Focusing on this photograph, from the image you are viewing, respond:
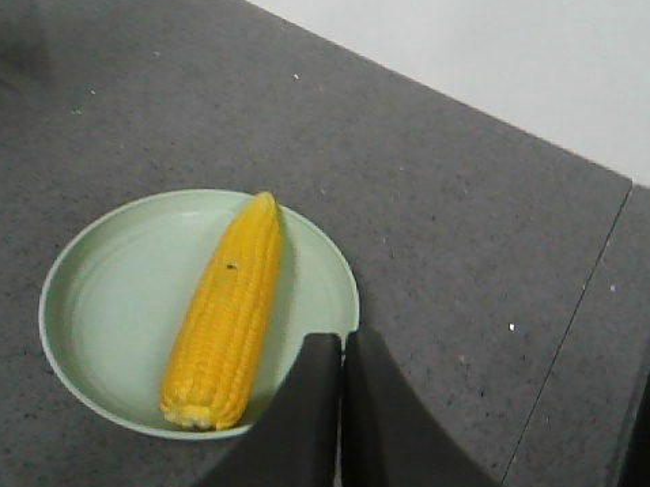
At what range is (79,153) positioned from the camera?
54.3 cm

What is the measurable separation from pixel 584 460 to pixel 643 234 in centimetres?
24.3

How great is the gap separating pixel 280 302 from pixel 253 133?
7.63 inches

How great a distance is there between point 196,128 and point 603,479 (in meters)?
0.41

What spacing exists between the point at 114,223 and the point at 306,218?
0.14 metres

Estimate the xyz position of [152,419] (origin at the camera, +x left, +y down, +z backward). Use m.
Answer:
(0.096, 0.099, -0.388)

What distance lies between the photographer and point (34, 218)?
1.607 ft

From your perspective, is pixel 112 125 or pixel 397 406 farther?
pixel 112 125

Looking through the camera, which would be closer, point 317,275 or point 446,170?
point 317,275

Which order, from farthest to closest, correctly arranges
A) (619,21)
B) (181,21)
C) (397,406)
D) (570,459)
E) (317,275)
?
(181,21) → (619,21) → (317,275) → (570,459) → (397,406)

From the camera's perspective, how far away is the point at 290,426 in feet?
0.28

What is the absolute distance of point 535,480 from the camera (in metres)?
0.41

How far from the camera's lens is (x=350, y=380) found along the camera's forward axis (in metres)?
0.10

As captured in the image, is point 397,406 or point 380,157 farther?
point 380,157

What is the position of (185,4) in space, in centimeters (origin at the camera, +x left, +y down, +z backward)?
(15.2, -26.1, -72.9)

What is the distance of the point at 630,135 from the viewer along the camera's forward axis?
61.1cm

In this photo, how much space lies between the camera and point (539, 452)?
42.0cm

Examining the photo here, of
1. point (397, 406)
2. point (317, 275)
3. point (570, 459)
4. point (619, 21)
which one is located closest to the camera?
point (397, 406)

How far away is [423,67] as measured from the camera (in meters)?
0.68

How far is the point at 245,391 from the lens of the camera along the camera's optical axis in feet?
1.25

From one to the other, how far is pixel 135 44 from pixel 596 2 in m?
0.43

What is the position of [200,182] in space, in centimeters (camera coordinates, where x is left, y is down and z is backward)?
(10.0, -4.9, -54.1)

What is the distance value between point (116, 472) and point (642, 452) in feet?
1.04
